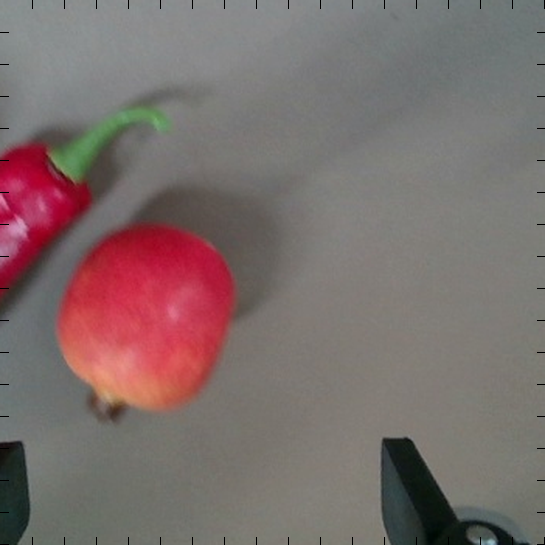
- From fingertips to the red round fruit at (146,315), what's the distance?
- 8 centimeters.
